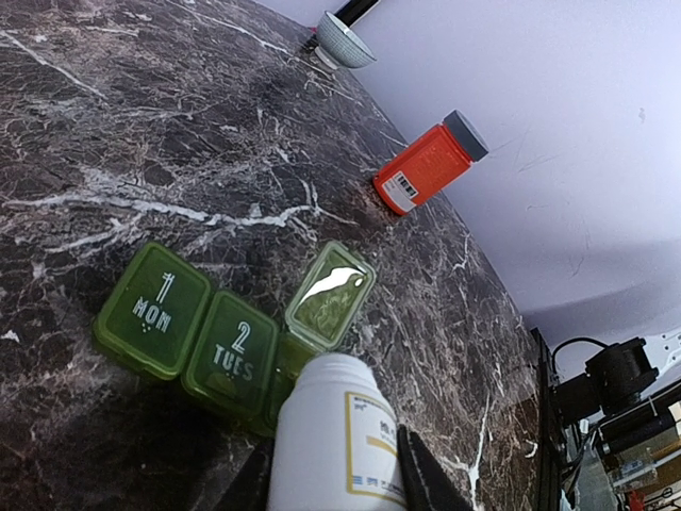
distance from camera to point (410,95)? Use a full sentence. Relative to the camera, point (410,95) sits at a depth of 632 millimetres.
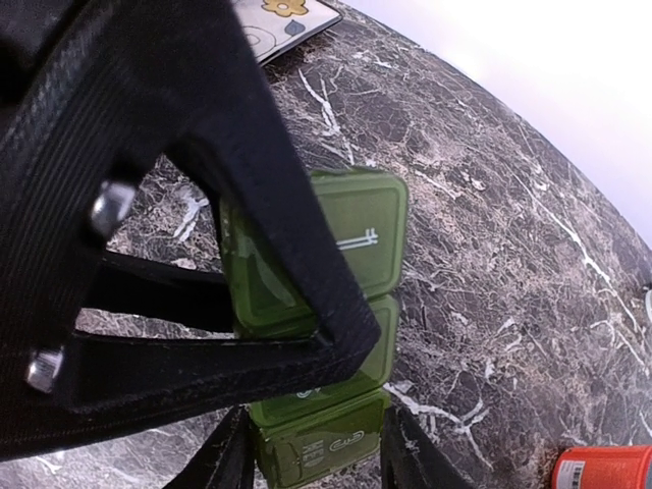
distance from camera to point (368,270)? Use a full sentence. Relative to the camera, point (368,270) sits at a depth of 74 millimetres.
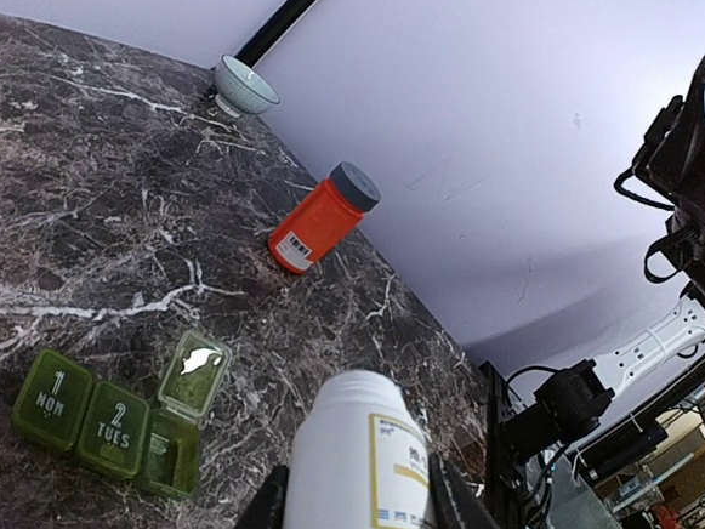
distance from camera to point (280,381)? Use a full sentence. Relative to the camera, point (280,381) sits at a depth of 287 millimetres.
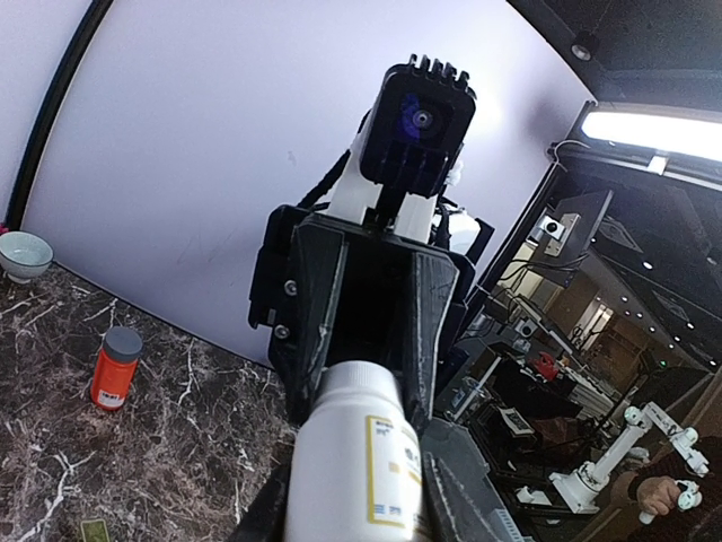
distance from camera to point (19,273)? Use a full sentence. Relative to the camera, point (19,273) sits at a depth of 473 millimetres.
